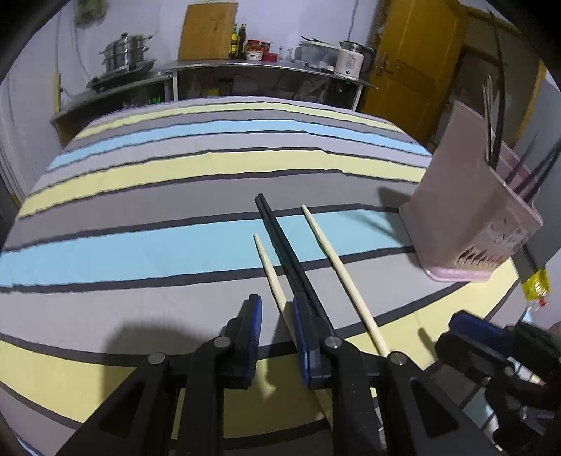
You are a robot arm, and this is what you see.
point (378, 376) vs point (369, 256) nearer = point (378, 376)
nearer item, point (243, 161) vs point (173, 342) = point (173, 342)
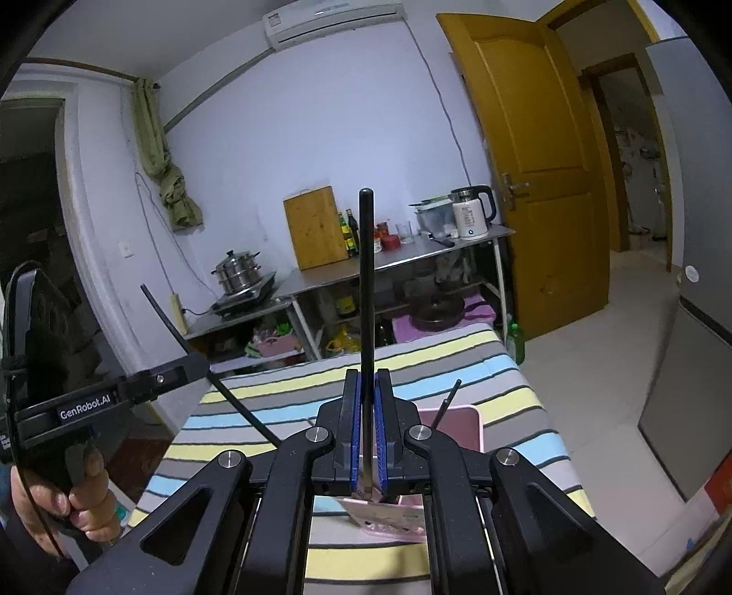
point (142, 305) vs point (174, 315) nearer = point (142, 305)
nearer item, point (518, 179) vs point (188, 193) = point (518, 179)
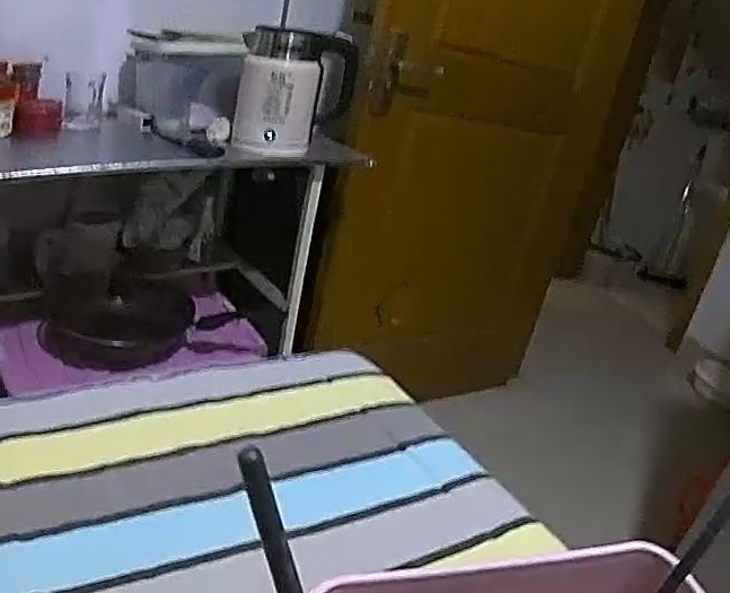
point (165, 342) vs point (665, 31) nearer = point (165, 342)
nearer item, point (486, 206) vs point (221, 19) = point (221, 19)
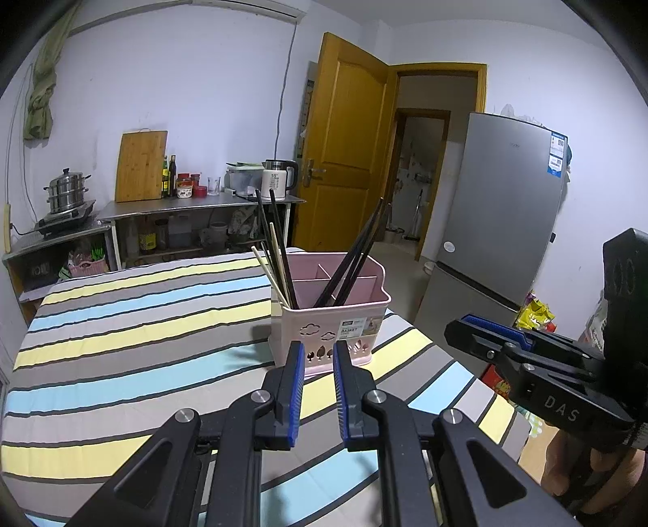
point (128, 364) vs point (372, 100) nearer = point (128, 364)
nearer item, point (317, 371) vs point (399, 341) = point (317, 371)
